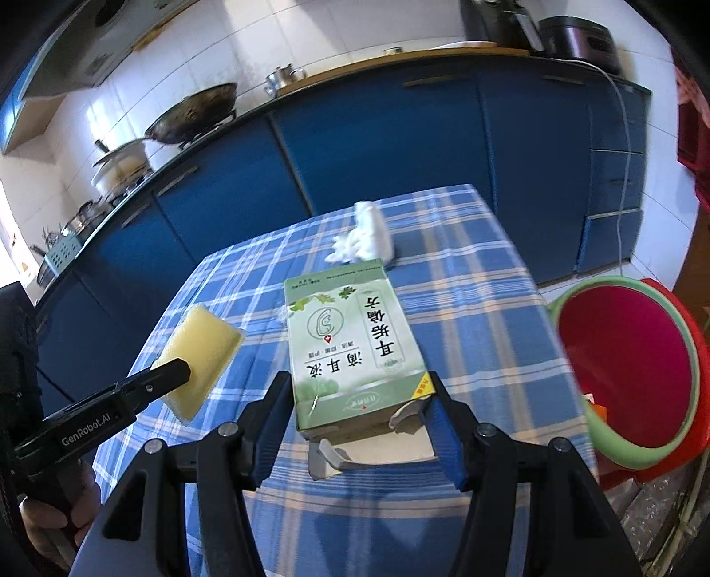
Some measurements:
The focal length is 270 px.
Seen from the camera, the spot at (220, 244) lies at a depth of 25.8 in.
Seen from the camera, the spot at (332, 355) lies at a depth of 4.4 in.
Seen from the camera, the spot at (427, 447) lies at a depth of 3.9 in.
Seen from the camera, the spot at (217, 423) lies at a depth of 8.2 in.
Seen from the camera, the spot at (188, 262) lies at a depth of 26.7 in.
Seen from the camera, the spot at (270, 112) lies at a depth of 17.9 in.
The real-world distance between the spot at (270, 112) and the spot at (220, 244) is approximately 14.5 in.
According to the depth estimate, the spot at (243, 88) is 28.4 in from the camera.
